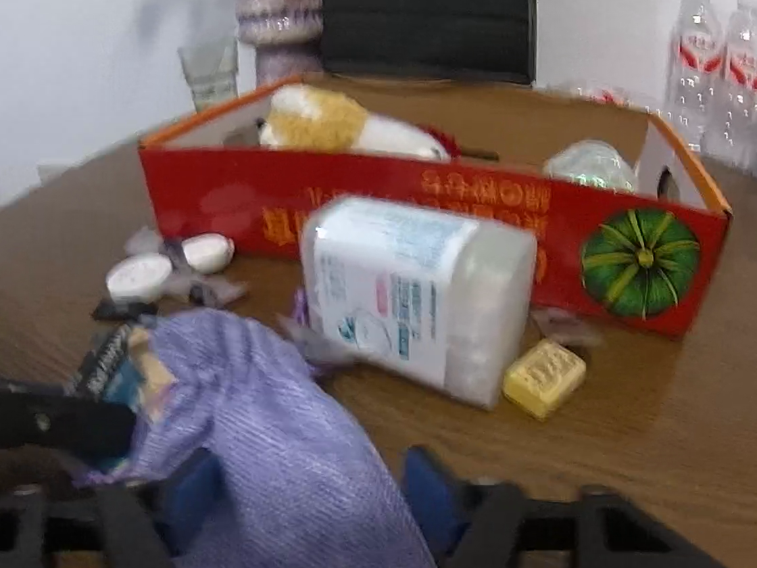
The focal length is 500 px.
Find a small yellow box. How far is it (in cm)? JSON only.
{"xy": [548, 372], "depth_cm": 18.8}
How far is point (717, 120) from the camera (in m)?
0.421
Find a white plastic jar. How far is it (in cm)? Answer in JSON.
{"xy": [428, 293], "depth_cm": 17.0}
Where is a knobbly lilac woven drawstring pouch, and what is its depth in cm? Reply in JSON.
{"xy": [311, 515], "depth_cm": 13.0}
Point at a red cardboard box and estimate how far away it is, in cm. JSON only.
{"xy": [635, 259], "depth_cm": 19.9}
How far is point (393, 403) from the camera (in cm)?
20.2
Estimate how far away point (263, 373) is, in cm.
17.2
